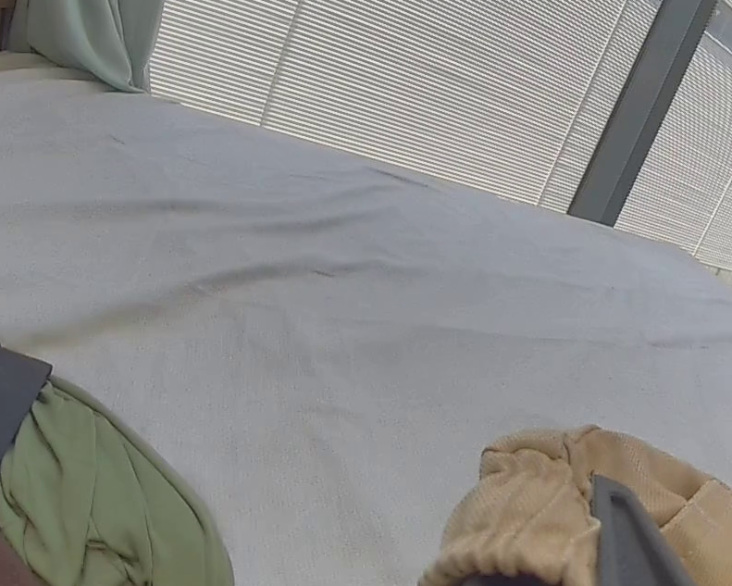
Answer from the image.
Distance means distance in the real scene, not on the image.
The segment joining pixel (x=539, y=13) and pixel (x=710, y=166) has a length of 33 inches.
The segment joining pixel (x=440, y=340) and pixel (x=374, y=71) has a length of 34 inches.
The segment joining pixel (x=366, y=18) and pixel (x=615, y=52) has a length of 30 inches.
